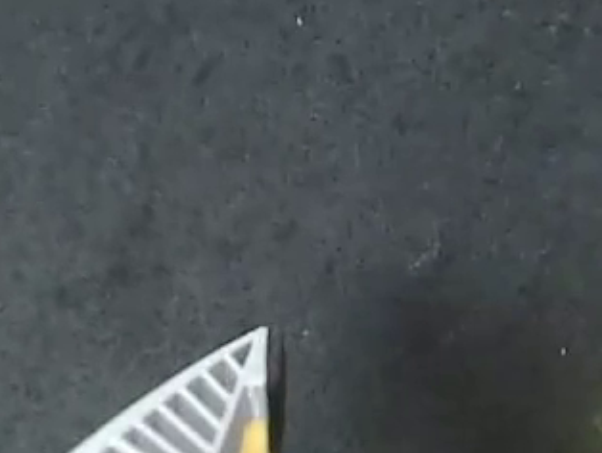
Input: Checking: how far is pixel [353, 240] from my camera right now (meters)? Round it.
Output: Relative to the camera, pixel [353, 240] sits at a depth of 0.15 meters.
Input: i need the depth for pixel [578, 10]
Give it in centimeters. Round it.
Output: Pixel [578, 10] is at a depth of 15 centimeters.
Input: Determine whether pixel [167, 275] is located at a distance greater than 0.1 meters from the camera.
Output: yes
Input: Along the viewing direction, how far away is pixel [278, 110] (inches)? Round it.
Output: The distance from the camera to pixel [278, 110] is 6 inches.
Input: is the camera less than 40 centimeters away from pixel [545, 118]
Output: yes
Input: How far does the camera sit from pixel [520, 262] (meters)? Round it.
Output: Pixel [520, 262] appears at a camera distance of 0.15 meters.
